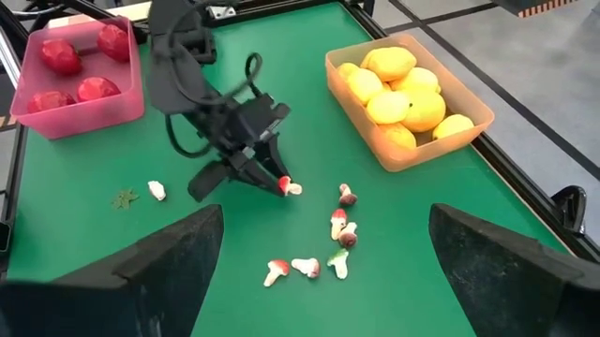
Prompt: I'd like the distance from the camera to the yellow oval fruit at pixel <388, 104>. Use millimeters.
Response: 457 mm

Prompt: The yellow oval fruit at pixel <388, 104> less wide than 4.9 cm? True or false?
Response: False

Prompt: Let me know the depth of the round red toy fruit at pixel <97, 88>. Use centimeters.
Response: 52.7 cm

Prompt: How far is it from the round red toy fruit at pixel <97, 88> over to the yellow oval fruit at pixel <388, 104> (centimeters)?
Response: 49.1 cm

